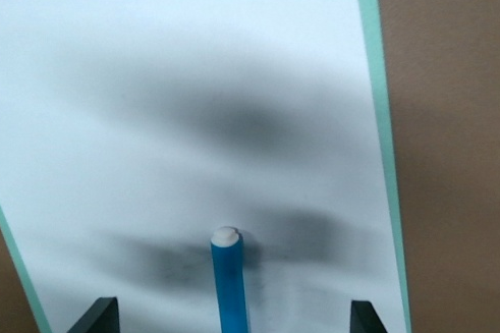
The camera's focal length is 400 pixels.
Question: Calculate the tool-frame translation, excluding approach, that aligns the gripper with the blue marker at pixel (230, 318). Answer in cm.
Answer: The gripper should go 0.7 centimetres left and 3.0 centimetres down.

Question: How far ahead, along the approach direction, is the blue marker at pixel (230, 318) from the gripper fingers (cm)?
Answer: I'd say 5.1 centimetres.

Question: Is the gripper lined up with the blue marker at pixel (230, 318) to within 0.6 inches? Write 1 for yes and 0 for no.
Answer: 0

